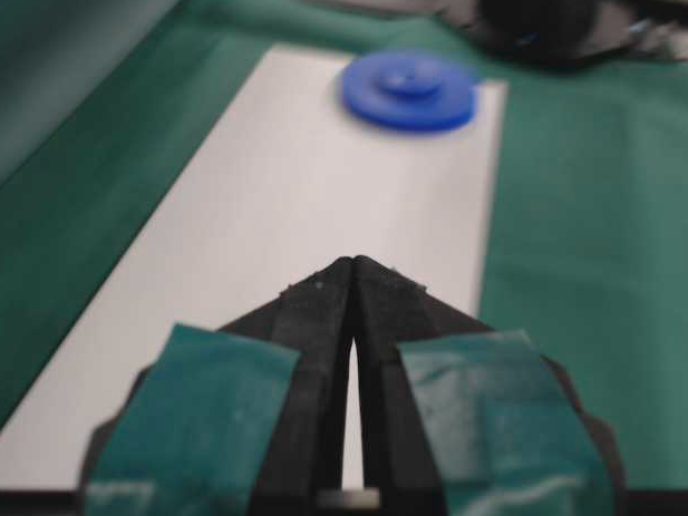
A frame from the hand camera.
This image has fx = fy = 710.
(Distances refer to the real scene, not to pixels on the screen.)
The Euclidean distance from the point at (177, 241) to the point at (79, 50) measures 21 cm.
From where the picture was taken, the point at (333, 147) is about 52 cm away.
Looking through the camera, the point at (556, 142) is about 56 cm away.
A straight line from the point at (556, 142) to the point at (333, 147) would be 18 cm long.
